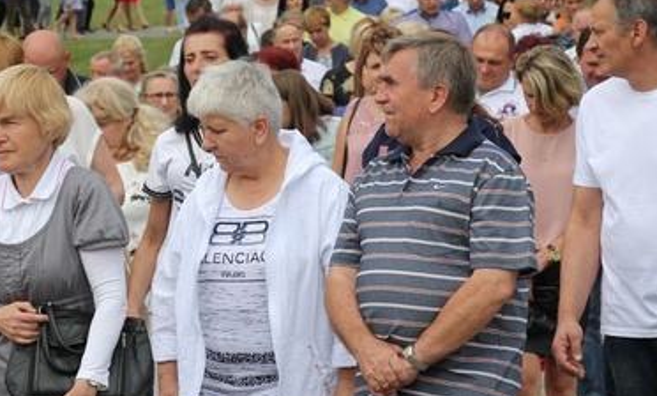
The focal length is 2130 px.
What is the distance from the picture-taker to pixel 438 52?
6.17 meters

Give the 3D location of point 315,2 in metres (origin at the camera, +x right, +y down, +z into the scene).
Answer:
(-0.14, -2.07, 22.71)

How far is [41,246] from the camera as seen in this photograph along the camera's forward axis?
21.3ft

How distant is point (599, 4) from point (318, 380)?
151cm

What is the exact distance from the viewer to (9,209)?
21.6 feet

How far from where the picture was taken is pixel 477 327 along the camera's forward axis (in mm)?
5888

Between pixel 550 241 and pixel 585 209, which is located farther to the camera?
pixel 550 241

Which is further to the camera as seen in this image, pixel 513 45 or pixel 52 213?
pixel 513 45

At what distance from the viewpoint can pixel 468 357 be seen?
5990mm

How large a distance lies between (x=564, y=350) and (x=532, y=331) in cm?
210

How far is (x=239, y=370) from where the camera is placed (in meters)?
6.59

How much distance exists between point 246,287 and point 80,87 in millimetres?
4177

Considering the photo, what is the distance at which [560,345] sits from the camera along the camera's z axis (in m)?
6.81

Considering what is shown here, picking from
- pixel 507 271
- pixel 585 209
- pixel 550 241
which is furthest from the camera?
pixel 550 241

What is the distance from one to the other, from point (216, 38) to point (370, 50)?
1.46m

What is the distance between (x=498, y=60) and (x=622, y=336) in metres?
3.11

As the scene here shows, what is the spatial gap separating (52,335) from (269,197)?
0.81m

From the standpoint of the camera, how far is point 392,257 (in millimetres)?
6047

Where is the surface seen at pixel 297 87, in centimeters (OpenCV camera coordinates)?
(-12, -43, 830)

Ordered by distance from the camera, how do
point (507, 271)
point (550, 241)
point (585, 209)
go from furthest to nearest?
point (550, 241)
point (585, 209)
point (507, 271)

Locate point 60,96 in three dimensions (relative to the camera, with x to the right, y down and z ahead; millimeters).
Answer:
(-837, -318, 6653)

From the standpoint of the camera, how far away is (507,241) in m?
5.92

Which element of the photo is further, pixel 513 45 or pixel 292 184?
pixel 513 45
